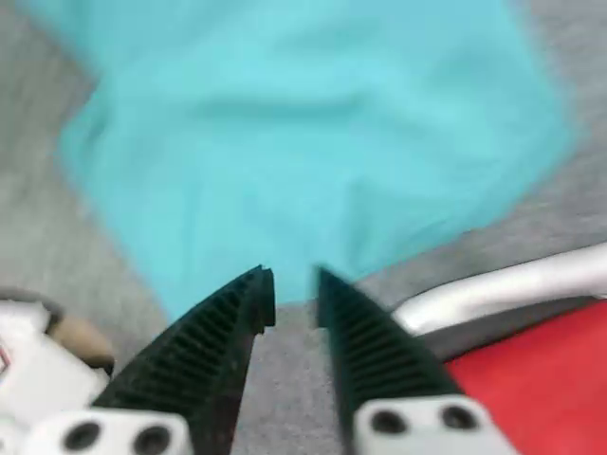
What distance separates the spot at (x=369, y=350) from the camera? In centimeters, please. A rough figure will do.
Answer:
10 centimeters
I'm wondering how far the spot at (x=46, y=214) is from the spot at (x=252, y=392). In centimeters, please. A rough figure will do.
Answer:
16 centimeters
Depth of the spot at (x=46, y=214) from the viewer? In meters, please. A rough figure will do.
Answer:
0.22 meters
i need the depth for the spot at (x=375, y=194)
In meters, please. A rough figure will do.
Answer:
0.21 meters
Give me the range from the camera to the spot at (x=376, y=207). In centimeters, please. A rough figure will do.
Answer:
21 centimeters
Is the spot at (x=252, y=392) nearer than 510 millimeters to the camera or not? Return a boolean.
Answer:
true
